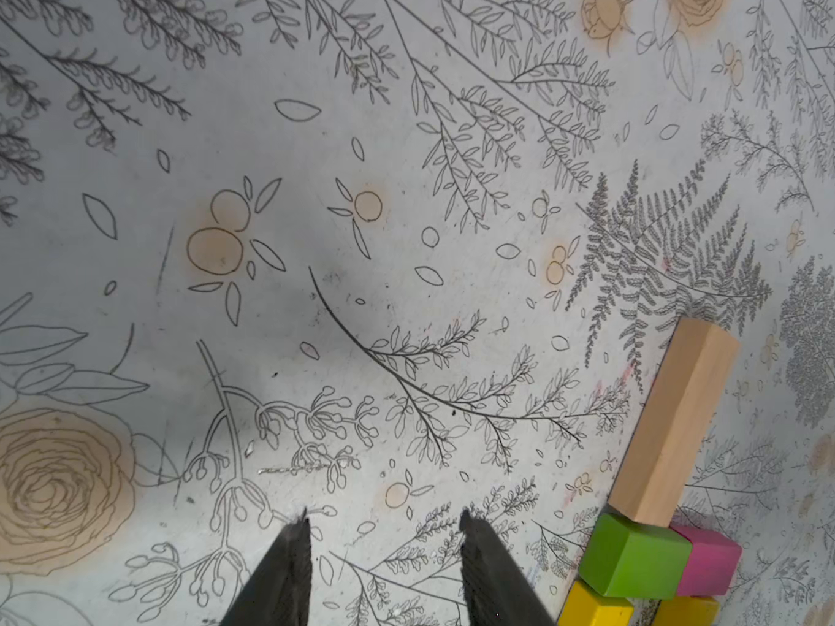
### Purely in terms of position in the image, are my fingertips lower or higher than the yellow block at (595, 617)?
higher

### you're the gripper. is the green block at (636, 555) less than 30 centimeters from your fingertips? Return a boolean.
true

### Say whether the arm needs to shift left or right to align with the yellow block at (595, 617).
right

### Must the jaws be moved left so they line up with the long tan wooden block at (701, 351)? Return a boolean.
false

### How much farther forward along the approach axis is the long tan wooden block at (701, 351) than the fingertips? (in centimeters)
8.8 centimeters

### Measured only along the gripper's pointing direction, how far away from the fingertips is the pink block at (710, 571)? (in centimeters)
7.6 centimeters

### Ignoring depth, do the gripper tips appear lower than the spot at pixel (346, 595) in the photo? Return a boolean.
false

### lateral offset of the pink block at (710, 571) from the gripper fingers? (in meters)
0.180 meters to the right

